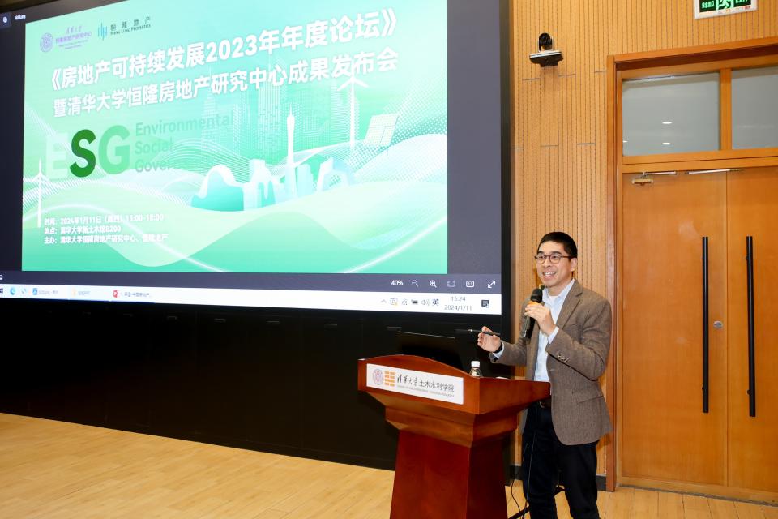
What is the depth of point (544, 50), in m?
3.689
